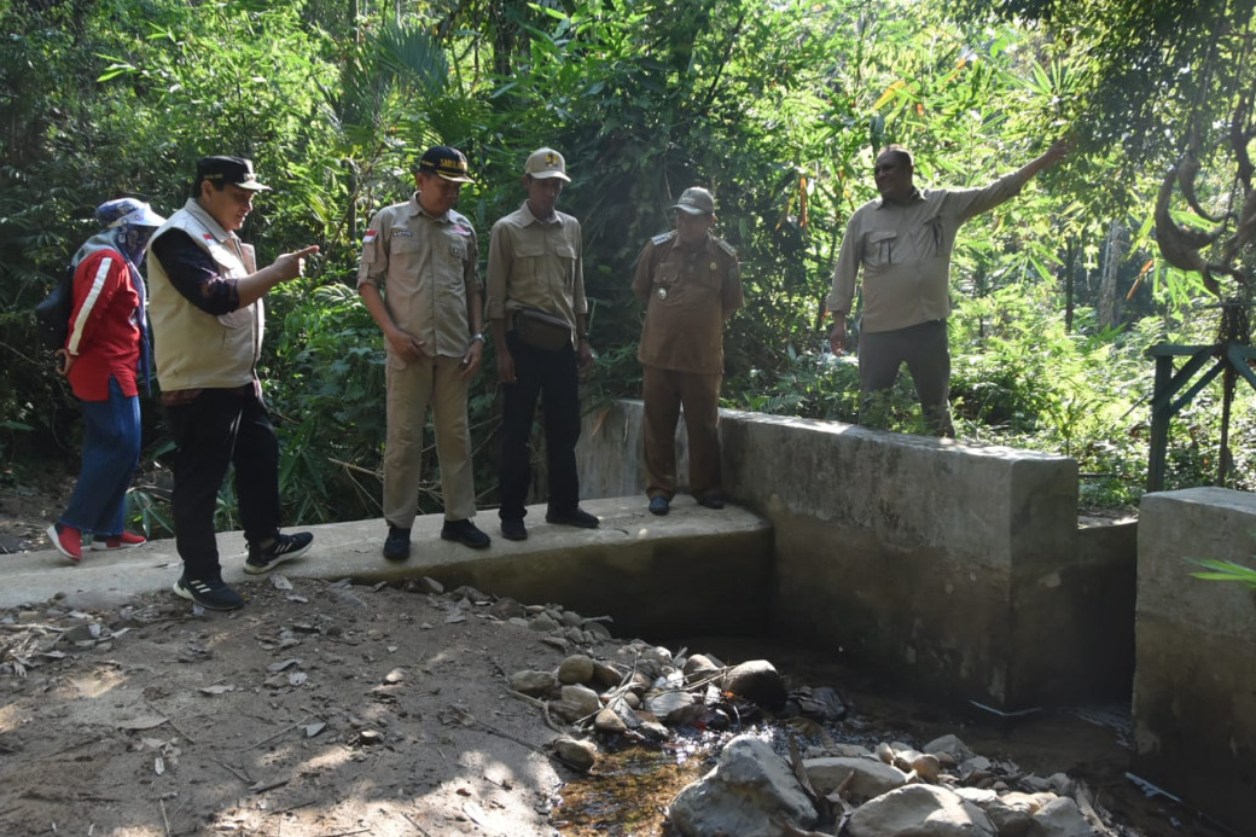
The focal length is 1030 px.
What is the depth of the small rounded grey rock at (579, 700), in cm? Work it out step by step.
Edges: (551, 704), (601, 704)
Actual size ≈ 18.7 cm
Size in the image = 601 − 551 = 50 px
Depth = focal length × actual size / size in the image = 1030 × 18.7 / 50 = 385.2 cm
